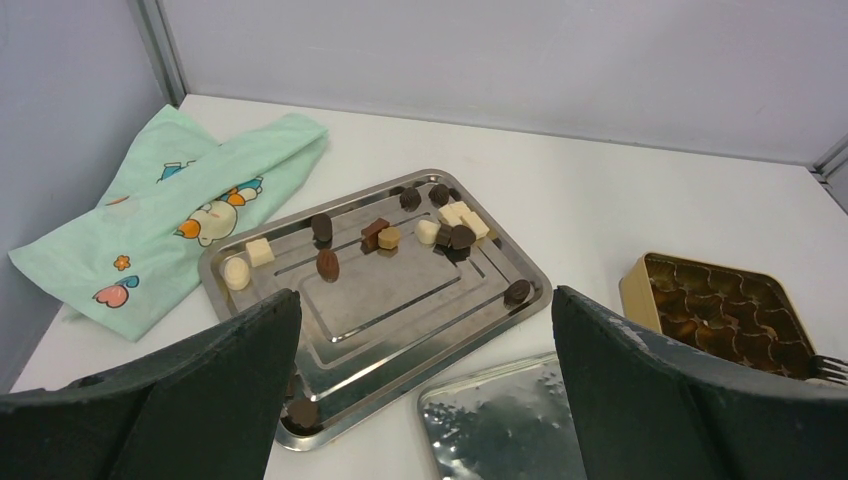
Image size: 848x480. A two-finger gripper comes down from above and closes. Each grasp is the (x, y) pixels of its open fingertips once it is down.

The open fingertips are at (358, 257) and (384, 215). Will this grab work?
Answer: Yes

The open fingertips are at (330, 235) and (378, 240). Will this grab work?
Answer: No

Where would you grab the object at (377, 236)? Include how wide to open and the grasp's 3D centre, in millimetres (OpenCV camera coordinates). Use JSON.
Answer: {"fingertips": [[356, 241], [404, 244]], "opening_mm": 58, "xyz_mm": [-61, 2, 530]}

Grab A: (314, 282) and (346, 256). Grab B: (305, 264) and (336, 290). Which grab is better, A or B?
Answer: A

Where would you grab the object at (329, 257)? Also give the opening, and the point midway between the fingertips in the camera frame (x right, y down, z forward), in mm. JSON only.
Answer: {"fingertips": [[315, 279], [339, 253]], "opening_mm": 45, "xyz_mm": [-119, 28, 498]}

